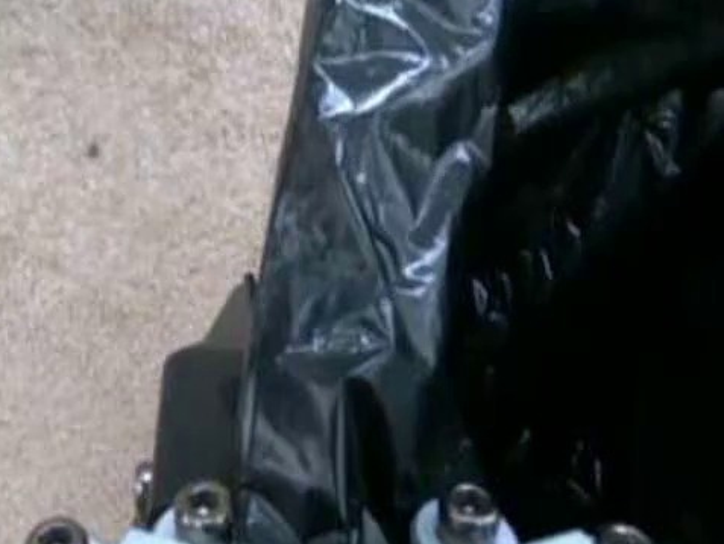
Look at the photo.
Between the spot at (x=11, y=442) and the spot at (x=223, y=187), the object deeper in the scene is the spot at (x=223, y=187).
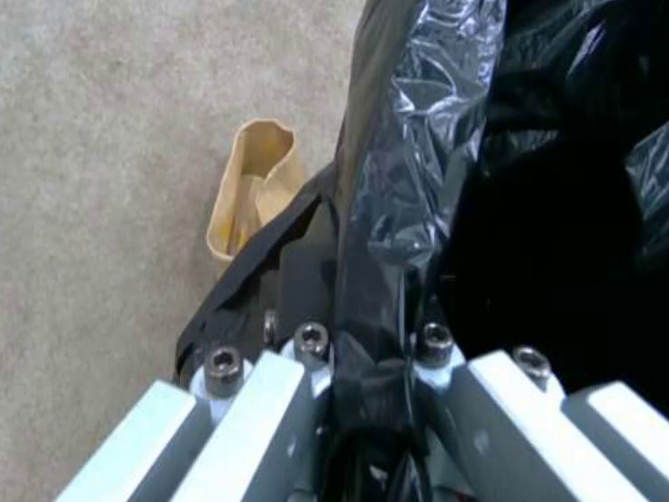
Between the spot at (x=157, y=43) and the spot at (x=189, y=271), the object deeper in the scene is the spot at (x=157, y=43).
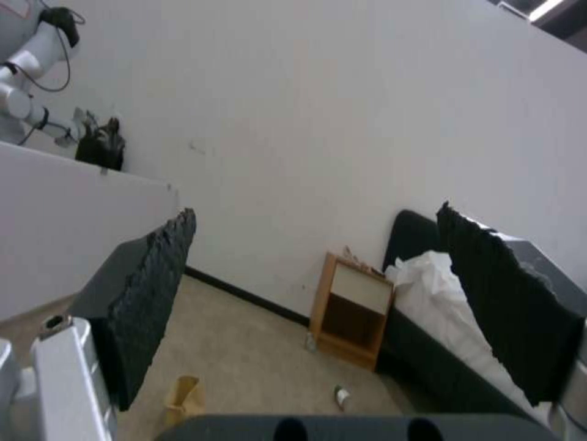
Between the spot at (x=235, y=21) and the spot at (x=312, y=403), the object deeper in the scene is the spot at (x=235, y=21).
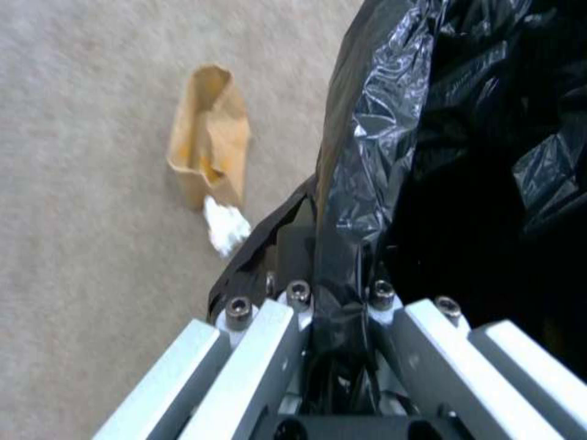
Between the spot at (x=22, y=140) and the spot at (x=105, y=406), the object deeper in the scene is the spot at (x=22, y=140).
